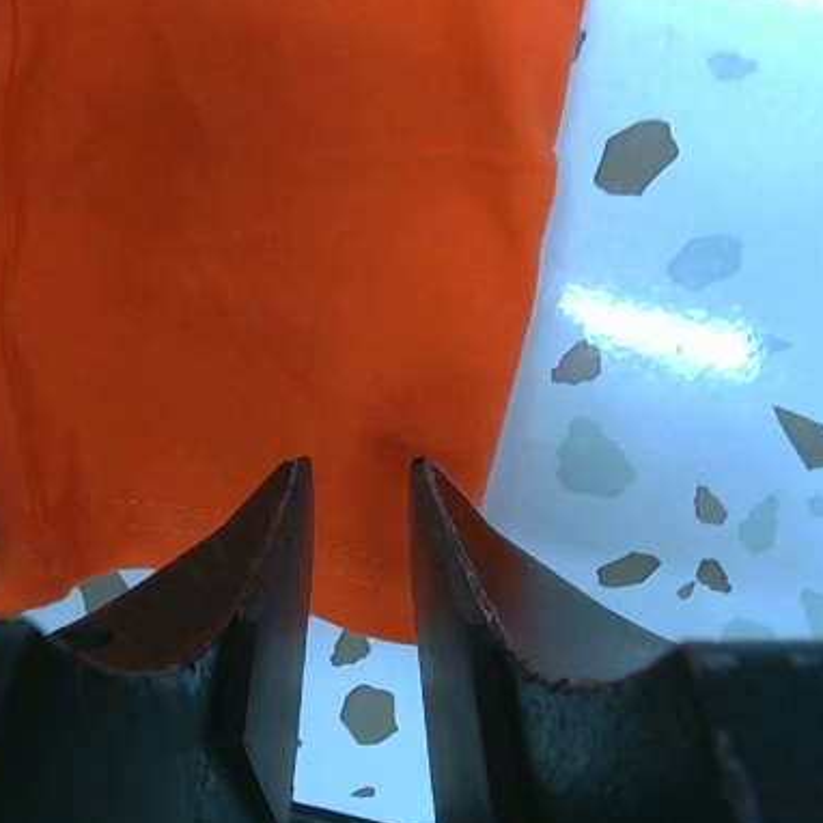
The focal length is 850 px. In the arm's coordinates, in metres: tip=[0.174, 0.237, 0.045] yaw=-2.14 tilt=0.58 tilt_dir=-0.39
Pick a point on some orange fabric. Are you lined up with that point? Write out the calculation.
Orange fabric: at (130, 169)
Going straight down, the gripper lands at: (375, 429)
Error right in the picture ~ -0.046 m
Error up in the picture ~ 0.052 m
Picture right, in the arm's axes = (cos(yaw), sin(yaw)) = (cos(-2.14), sin(-2.14)) = (-0.539, -0.842)
Picture up, in the arm's axes = (-sin(yaw), cos(yaw)) = (0.842, -0.539)
Move = error right * picture right + error up * picture up = -0.046 * (-0.539, -0.842) + 0.052 * (0.842, -0.539) = (0.069, 0.011) m
New position = tip + move = (0.174, 0.237) + (0.069, 0.011) = (0.243, 0.248) m
Length of the move = sqrt(0.069**2 + 0.011**2) = 0.070 m
Lined up (within 0.02 m)? 0.070 >= 0.02, so no
